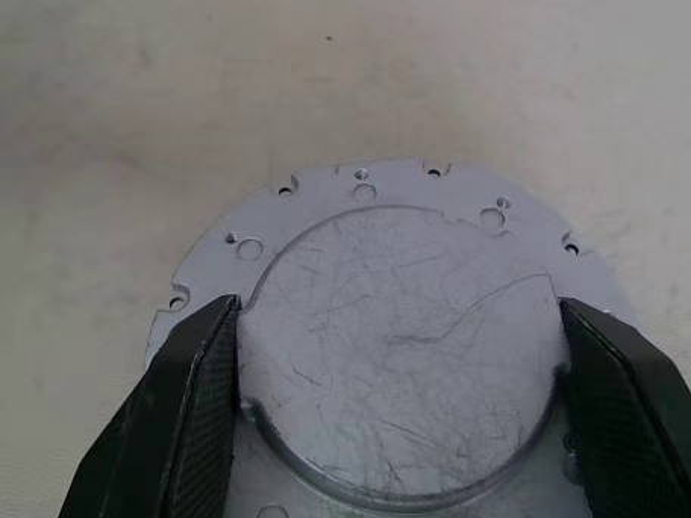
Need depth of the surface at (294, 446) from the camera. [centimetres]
Maybe 9.0 centimetres.

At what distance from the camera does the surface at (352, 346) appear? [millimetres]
98 millimetres.

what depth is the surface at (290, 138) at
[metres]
0.189 metres, roughly.

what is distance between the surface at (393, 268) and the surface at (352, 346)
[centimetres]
The distance is about 1.6 centimetres.

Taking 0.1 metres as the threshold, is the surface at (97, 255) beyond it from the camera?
Yes

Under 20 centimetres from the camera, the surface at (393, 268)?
Yes

